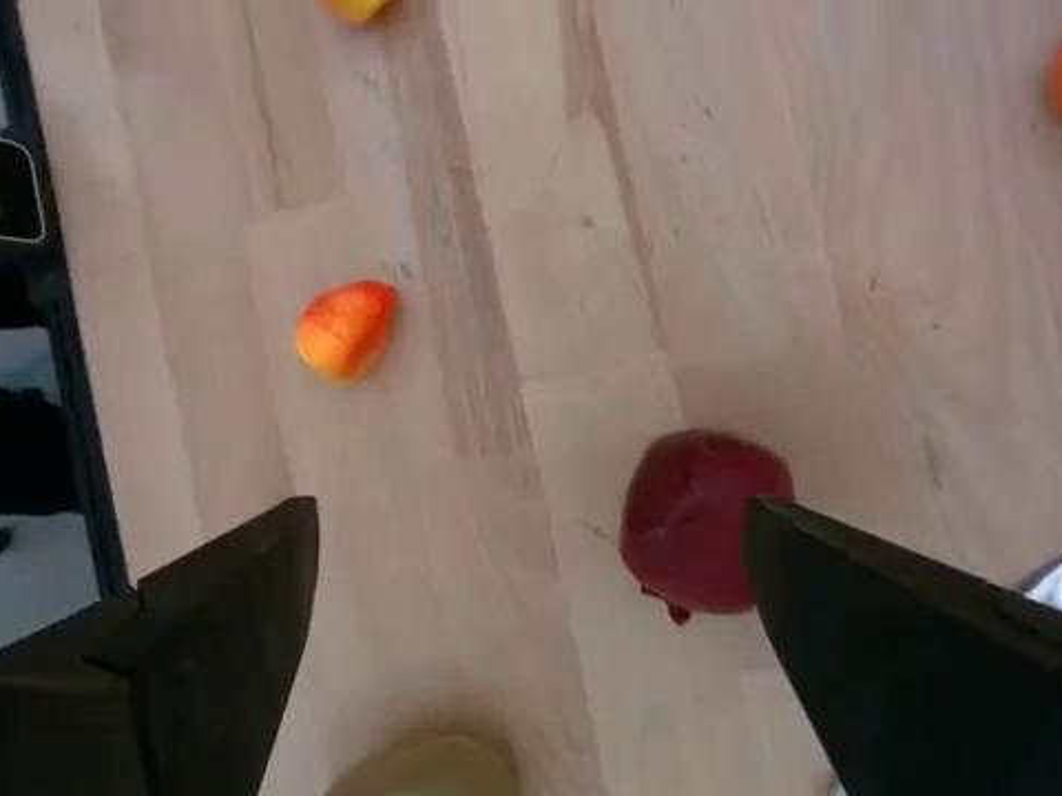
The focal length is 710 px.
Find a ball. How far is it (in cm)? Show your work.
Pixel: (704, 522)
Edge pixels: (668, 606), (732, 434)
Size in pixels = √((732 - 668)² + (606 - 434)²) = 184 px
Physical size ≈ 4.6 cm
Distance = focal length · physical size / size in pixels = 710 · 4.6 / 184 = 17.7 cm
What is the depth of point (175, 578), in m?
0.076
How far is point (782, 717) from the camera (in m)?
0.202
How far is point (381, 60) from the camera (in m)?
0.240
